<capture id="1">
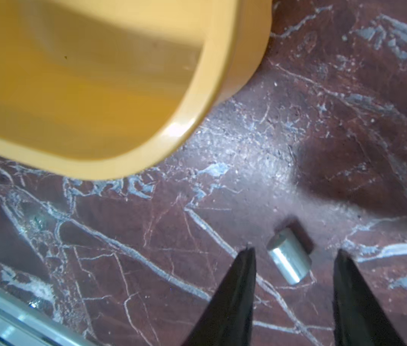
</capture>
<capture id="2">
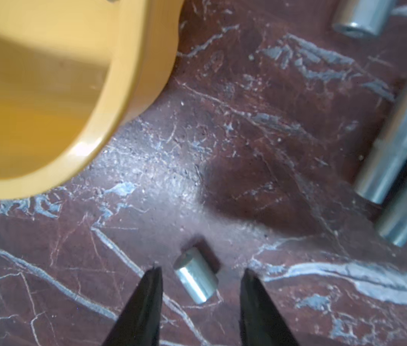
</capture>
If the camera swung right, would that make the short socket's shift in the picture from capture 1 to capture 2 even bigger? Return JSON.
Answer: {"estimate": "yes"}
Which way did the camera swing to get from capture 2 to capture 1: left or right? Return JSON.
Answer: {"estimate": "left"}
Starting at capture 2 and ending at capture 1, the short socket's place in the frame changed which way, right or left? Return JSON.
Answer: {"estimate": "right"}
